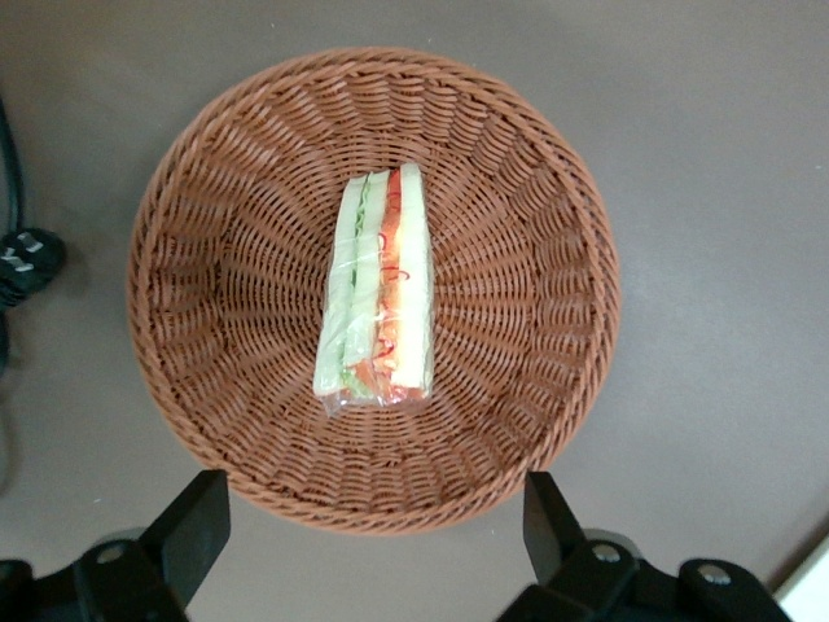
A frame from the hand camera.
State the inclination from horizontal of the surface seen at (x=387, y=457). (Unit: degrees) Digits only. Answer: 46
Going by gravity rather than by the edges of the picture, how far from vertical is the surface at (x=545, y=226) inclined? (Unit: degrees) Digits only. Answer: 26
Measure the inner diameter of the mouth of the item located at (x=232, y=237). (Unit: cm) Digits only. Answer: 27.0
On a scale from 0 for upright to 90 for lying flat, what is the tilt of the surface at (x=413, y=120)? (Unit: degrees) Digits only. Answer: 29
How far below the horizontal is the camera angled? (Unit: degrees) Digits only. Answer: 82
